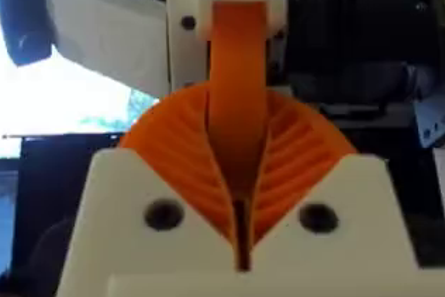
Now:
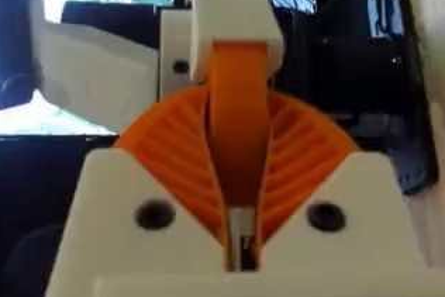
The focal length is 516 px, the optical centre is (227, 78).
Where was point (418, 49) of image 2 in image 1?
out of view
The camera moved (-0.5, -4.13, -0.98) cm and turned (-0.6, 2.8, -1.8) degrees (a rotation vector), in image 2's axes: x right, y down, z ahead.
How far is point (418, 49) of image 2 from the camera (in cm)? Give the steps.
Match in image 1: out of view, so can't triangulate
Depth by eye ≈ 41.5 cm
